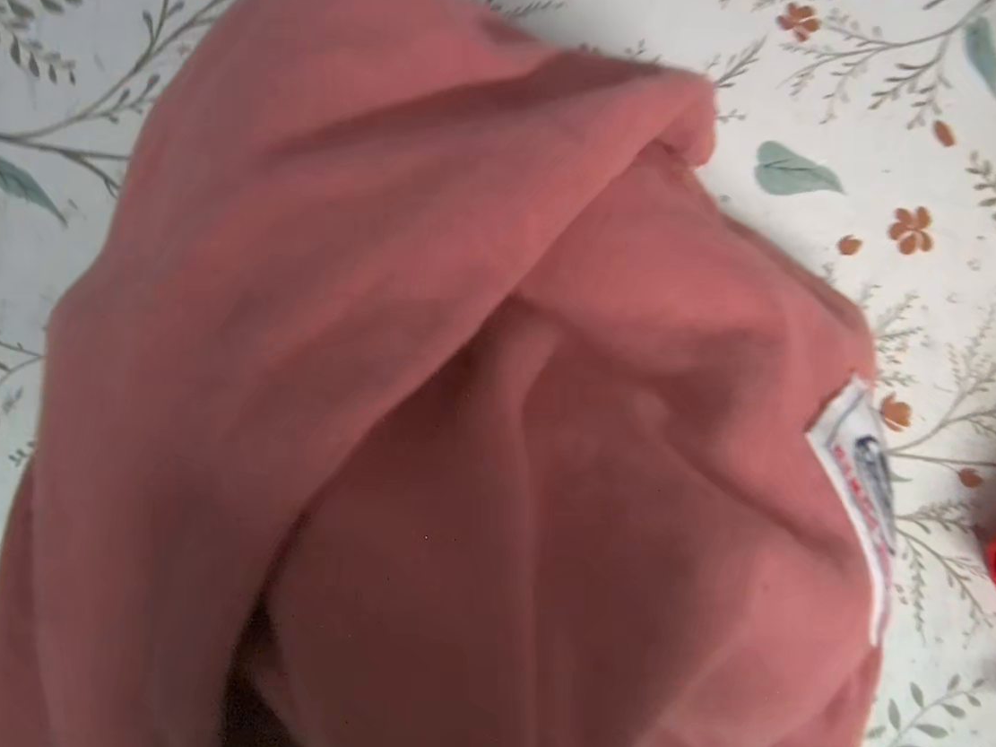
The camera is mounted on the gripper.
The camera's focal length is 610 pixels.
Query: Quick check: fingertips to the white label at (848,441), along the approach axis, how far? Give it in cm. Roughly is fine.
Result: About 7 cm along the axis.
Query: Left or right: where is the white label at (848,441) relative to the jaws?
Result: Right, no doubt.
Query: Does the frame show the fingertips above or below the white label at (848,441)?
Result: The fingertips appear below the white label at (848,441) in the frame.
